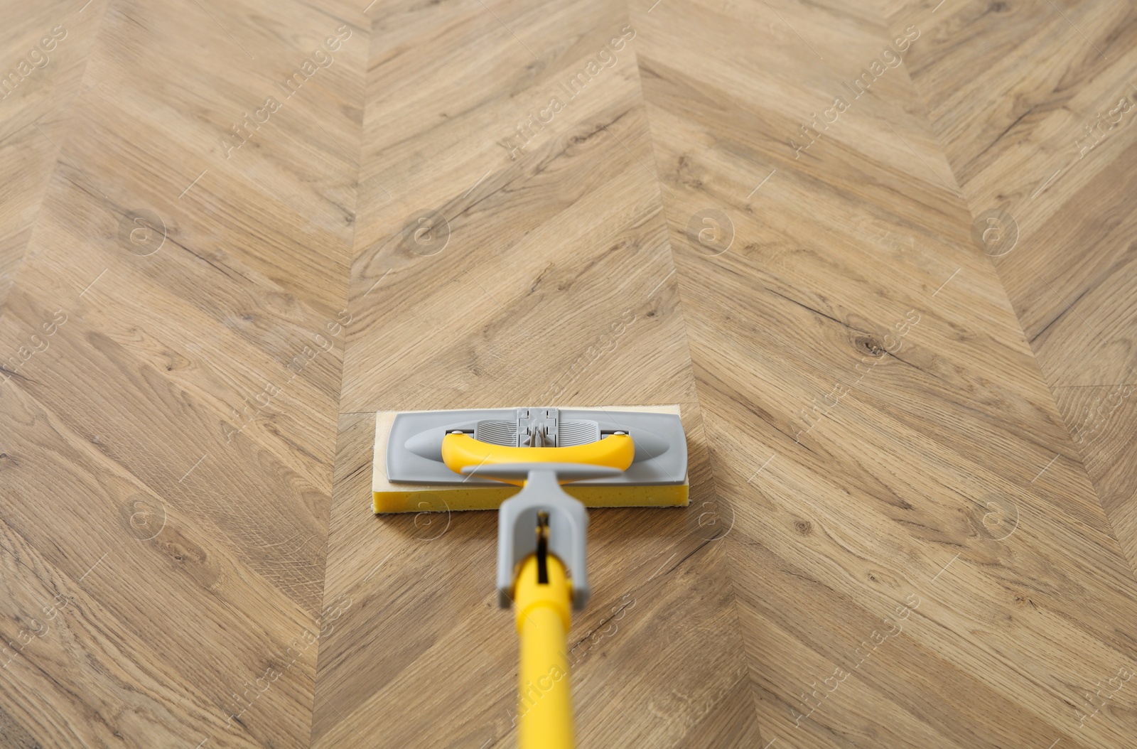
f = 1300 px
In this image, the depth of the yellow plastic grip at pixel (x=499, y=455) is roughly 106.0 centimeters.
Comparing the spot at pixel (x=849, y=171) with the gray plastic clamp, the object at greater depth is the spot at pixel (x=849, y=171).
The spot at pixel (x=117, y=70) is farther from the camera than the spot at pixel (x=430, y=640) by 35.5 centimeters.
